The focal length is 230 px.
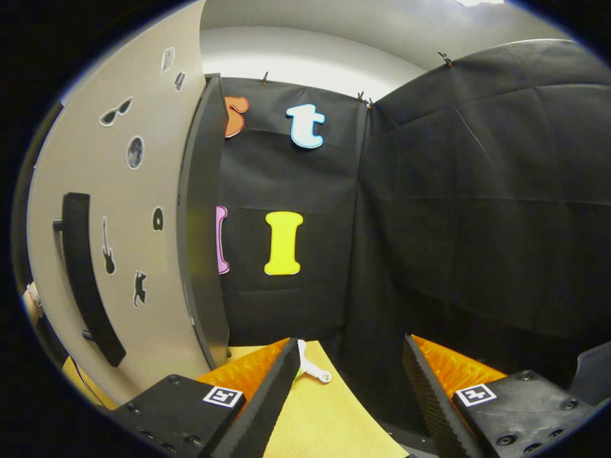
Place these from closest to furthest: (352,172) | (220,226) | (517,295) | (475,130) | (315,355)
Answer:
(517,295)
(475,130)
(315,355)
(220,226)
(352,172)

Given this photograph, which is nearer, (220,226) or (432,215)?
(432,215)

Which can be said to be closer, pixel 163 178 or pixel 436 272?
pixel 163 178

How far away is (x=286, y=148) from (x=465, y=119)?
68.5cm

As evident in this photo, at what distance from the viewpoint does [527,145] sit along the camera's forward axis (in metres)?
0.317

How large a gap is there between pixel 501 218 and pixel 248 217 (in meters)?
0.826

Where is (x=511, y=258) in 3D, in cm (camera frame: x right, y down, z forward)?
(48.8, 7.5, 37.5)

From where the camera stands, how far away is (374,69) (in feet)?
3.477

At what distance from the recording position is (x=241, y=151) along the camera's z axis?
2.746 feet

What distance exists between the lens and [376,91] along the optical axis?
1.054 m

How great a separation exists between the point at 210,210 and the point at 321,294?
0.633 m

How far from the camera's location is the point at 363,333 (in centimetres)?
91.2

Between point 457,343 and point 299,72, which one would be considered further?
point 299,72

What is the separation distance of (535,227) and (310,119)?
95.8cm

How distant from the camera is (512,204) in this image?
0.377 metres

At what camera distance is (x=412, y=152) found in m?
0.706

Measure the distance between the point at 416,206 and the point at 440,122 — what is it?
1.132 feet

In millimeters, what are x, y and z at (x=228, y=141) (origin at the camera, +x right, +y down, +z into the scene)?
(-323, -395, 819)

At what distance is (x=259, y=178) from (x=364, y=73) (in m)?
0.987

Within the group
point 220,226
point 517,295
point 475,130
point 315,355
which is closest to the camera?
point 517,295

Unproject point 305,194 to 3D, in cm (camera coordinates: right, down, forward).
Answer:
(-0.3, -16.2, 92.8)

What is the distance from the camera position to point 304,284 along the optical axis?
3.057 feet

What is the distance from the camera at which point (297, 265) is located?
3.007 feet
